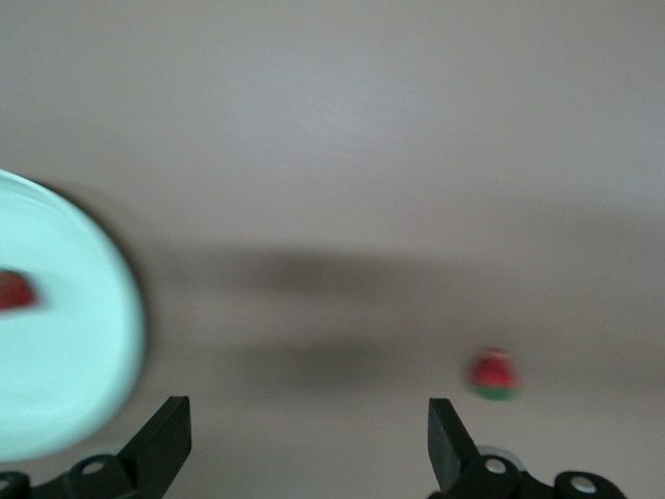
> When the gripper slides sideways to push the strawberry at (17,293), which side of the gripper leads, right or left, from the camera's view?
left
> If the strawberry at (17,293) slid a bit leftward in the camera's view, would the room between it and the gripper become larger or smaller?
larger
